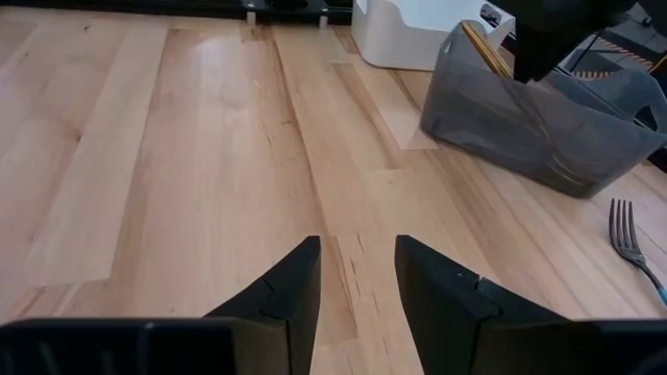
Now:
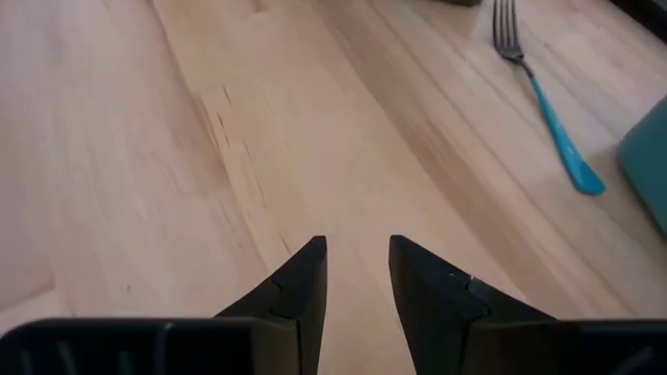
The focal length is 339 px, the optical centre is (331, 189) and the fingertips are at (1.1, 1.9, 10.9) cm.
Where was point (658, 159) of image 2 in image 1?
out of view
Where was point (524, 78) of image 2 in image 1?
[649, 285]
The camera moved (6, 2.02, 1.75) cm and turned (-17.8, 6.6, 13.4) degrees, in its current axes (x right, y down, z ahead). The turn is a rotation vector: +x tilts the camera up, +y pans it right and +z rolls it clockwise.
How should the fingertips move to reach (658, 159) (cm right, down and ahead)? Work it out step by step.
Match in image 1: out of view, so can't triangulate
Depth: about 18.9 cm
Right of the camera: about 18.4 cm
Down from the camera: about -1.7 cm
Offset = (right, down, depth) - fingertips = (18.4, -1.7, 18.9) - (1.1, 1.9, 10.9) = (17.3, -3.6, 8.0) cm
Between the fingers? no
